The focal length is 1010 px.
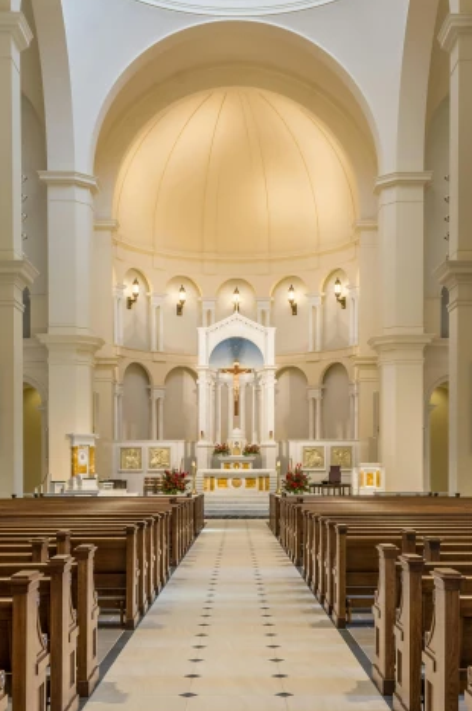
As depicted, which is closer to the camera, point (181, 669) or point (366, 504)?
point (181, 669)

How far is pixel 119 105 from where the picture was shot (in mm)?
26679

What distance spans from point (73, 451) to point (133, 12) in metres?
10.7

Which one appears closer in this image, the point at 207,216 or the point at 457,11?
the point at 457,11

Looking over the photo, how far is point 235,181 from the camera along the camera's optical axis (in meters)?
31.0

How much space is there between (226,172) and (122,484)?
1070cm

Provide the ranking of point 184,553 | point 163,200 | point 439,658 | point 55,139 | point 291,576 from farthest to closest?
point 163,200 > point 55,139 > point 184,553 > point 291,576 > point 439,658

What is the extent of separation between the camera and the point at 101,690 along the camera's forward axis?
6.22 meters

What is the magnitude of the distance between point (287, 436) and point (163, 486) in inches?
326

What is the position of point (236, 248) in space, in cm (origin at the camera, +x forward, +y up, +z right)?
(3170, 333, 2)

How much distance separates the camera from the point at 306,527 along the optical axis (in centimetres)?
1167

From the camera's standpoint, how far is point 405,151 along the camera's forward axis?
2413 centimetres

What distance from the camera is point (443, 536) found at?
747cm

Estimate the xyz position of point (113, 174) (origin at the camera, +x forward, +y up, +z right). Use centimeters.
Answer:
(2713, 485, -328)

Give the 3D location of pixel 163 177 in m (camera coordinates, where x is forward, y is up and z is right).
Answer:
(30.19, 5.30, -2.15)

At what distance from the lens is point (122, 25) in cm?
2413

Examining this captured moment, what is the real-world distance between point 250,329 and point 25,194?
7.23 metres

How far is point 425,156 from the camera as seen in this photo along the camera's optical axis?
26.7 metres

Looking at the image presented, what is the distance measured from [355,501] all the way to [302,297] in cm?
1725

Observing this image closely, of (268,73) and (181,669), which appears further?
(268,73)

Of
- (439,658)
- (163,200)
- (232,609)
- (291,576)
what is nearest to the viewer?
(439,658)

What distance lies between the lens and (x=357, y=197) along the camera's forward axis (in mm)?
27970

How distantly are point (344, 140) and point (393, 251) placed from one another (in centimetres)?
445
